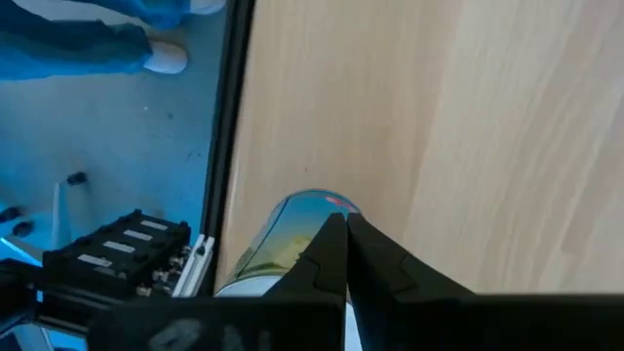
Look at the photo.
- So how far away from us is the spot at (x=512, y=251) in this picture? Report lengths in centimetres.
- It's roughly 18.7 cm from the lens.
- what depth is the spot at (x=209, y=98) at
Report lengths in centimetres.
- Approximately 115.1 cm.
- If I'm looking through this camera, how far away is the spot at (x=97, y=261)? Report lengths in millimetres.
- 425 mm.
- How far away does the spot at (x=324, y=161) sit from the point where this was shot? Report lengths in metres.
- It's about 0.190 m away.
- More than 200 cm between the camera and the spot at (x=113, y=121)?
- No.
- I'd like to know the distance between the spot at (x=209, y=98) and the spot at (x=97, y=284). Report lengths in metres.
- I get 0.860 m.
